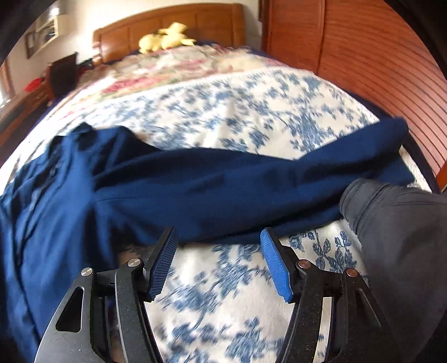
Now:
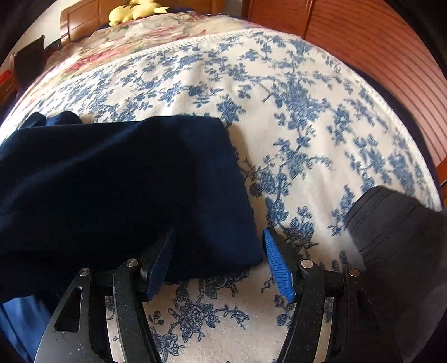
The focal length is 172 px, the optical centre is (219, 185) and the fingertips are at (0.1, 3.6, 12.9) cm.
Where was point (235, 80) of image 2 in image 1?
[260, 114]
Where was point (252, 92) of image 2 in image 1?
[274, 124]
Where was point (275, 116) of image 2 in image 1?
[290, 142]
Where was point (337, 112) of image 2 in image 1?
[338, 137]
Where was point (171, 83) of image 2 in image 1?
[211, 114]
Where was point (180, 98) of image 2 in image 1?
[221, 127]
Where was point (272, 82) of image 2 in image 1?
[289, 116]
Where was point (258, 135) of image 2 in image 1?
[279, 156]
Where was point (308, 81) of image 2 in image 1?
[316, 113]
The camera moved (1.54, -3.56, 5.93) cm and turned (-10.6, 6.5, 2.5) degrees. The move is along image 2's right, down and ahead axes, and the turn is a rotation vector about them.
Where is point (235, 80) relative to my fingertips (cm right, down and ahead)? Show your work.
In image 1: (260, 114)
Lens distortion: too large to triangulate
Estimated depth ≈ 20.9 cm
Right of the camera ≈ 2.3 cm
Down from the camera ≈ -14.7 cm
From the fingertips = (right, down, depth) - fingertips = (2.3, -14.7, 20.9) - (0.1, 3.6, 12.9) = (2.2, -18.3, 8.0) cm
If I closed now, would that point be between the fingertips? no
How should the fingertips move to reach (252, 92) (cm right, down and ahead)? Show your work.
In image 1: (274, 124)
Lens distortion: too large to triangulate
Estimated depth ≈ 19.5 cm
Right of the camera ≈ 4.3 cm
Down from the camera ≈ -11.9 cm
From the fingertips = (right, down, depth) - fingertips = (4.3, -11.9, 19.5) - (0.1, 3.6, 12.9) = (4.2, -15.5, 6.6) cm
If I closed now, would that point be between the fingertips? no
